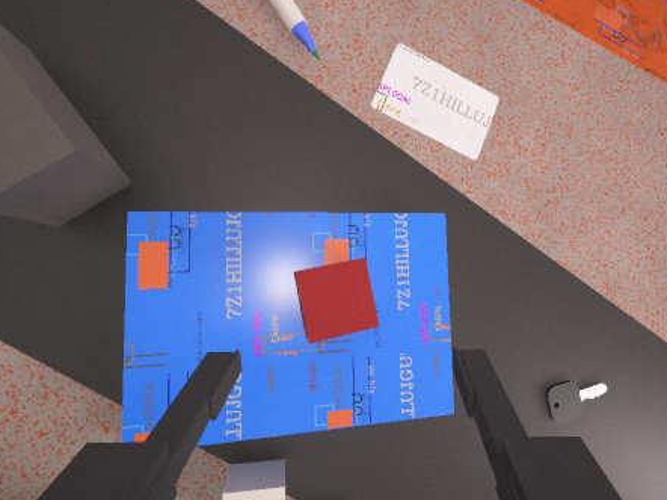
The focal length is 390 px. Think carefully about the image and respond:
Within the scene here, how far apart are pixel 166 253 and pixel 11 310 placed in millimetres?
88

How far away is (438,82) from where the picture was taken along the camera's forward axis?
0.888ft

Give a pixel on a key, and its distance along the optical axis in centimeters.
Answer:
(569, 399), 26.7 centimeters

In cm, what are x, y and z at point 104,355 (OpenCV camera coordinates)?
(-12.6, 5.8, 23.7)

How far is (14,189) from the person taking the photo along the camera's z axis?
0.179 meters

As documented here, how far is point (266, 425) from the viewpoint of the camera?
22.5 cm

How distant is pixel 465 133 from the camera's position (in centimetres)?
27.1

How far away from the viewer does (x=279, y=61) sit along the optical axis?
25.8cm

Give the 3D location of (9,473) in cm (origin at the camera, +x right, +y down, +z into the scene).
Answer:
(-16.6, 11.6, 22.9)

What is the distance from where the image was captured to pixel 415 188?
26.5 cm

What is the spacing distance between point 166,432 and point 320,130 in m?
0.195

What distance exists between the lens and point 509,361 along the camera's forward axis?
26.6cm

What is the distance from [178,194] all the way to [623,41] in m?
1.461

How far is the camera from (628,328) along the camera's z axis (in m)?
0.280

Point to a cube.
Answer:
[335,299]

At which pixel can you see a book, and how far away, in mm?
(257,311), 228 mm

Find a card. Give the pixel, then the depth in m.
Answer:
(435, 101), 0.270 m
